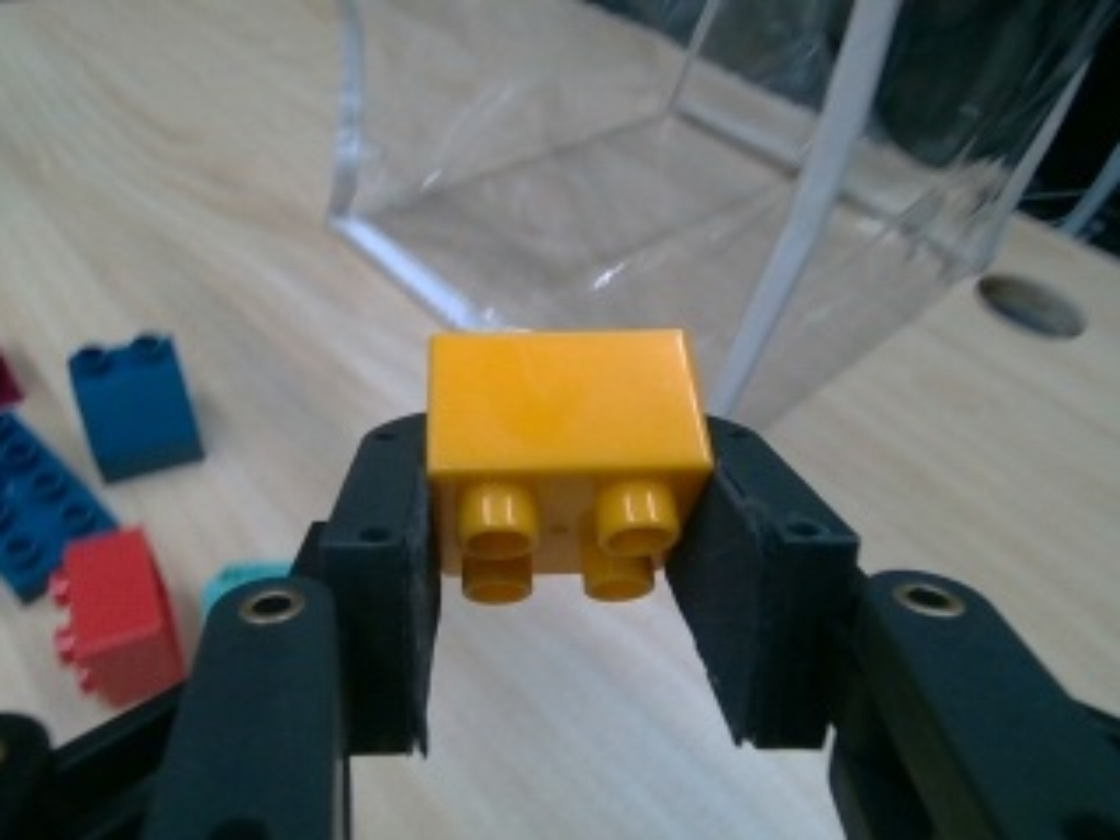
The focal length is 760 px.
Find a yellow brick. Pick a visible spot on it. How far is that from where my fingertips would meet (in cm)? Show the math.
Where the fingertips would meet: pixel (552, 465), depth ≈ 11.2 cm
Yellow brick: pixel (568, 442), depth ≈ 8.7 cm
Ahead = object depth - fingertip depth = 8.7 - 11.2 = -2.5 cm
Right of the fingertips ≈ 0.0 cm
Down from the fingertips ≈ -0.4 cm
Distance = sqrt(ahead^2 + right^2 + down^2) = sqrt((-2.5)^2 + 0.0^2 + (-0.4)^2) = 2.5 cm
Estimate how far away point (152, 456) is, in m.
0.237
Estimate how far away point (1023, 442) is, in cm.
29.4
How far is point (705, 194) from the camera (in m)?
0.401
